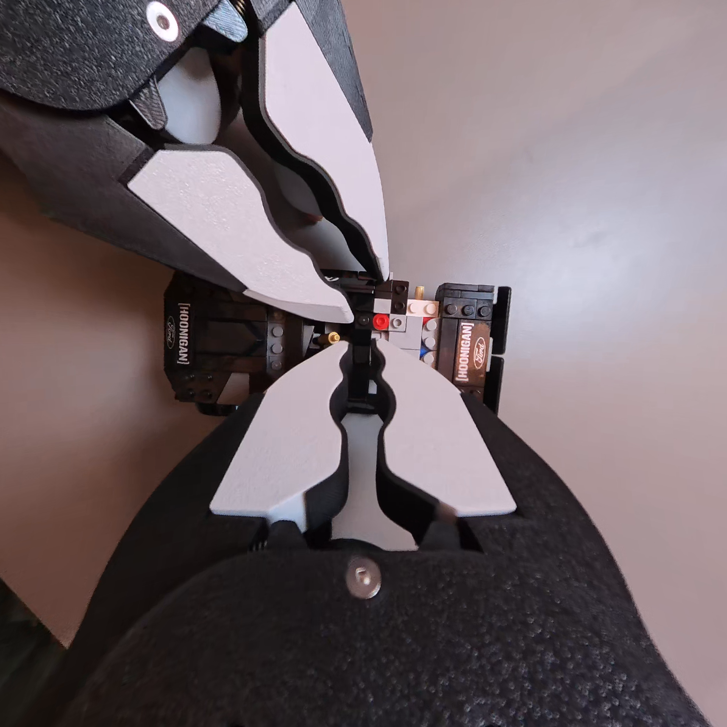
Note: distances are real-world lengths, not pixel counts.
[INFO] est. distance pixel (x=607, y=60) to pixel (x=565, y=378): 167 millimetres
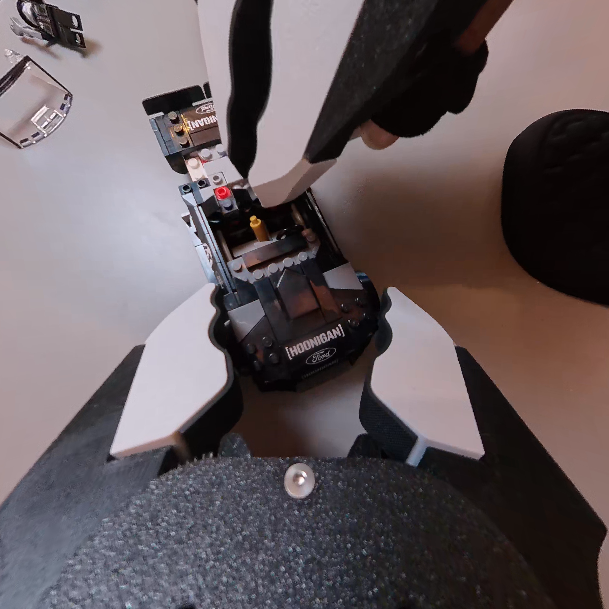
[INFO] est. distance pixel (x=162, y=196) to pixel (x=246, y=295): 93 millimetres
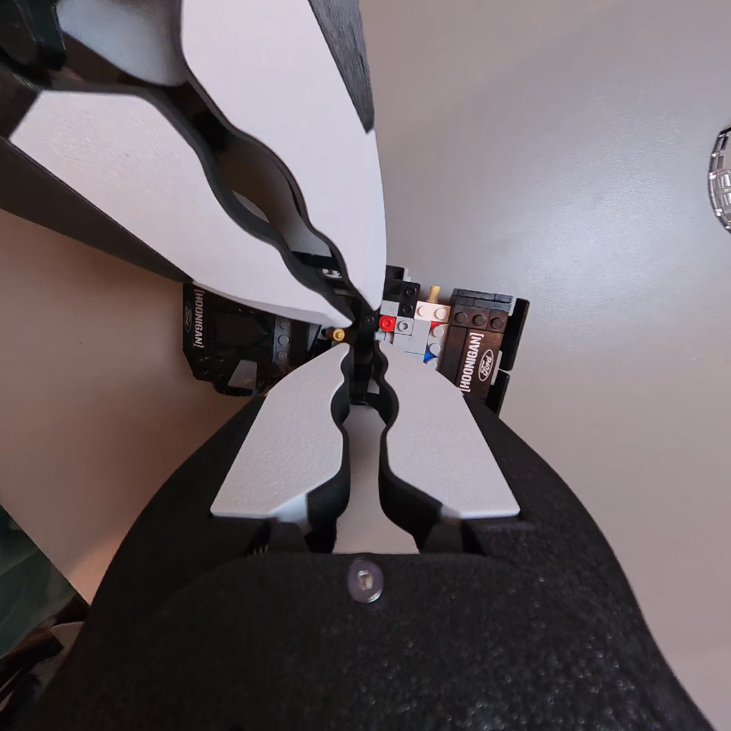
[INFO] est. distance pixel (x=335, y=170) to pixel (x=638, y=451): 208 millimetres
